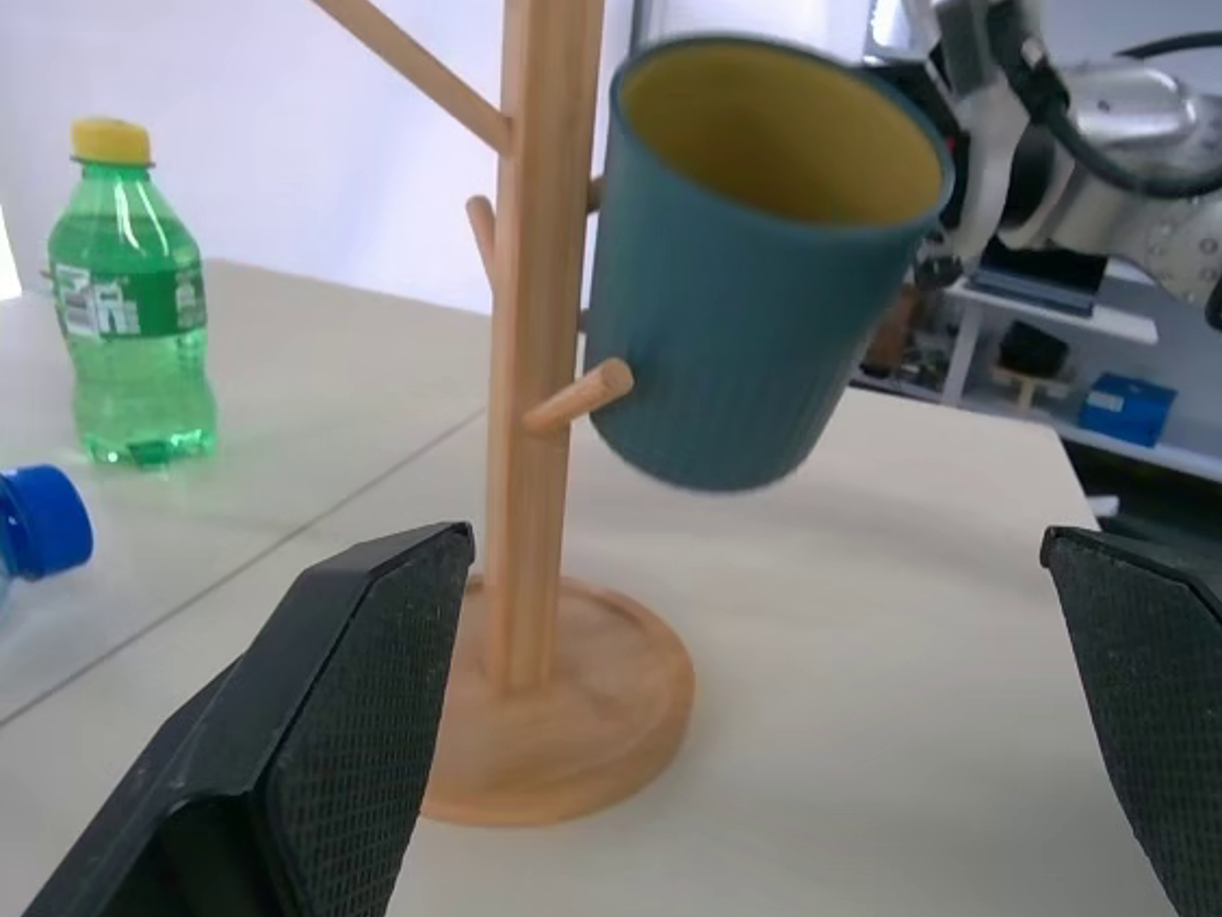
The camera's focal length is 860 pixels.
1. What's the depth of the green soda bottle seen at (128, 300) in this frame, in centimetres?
Around 39.6 centimetres.
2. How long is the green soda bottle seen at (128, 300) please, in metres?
Looks like 0.167 metres.
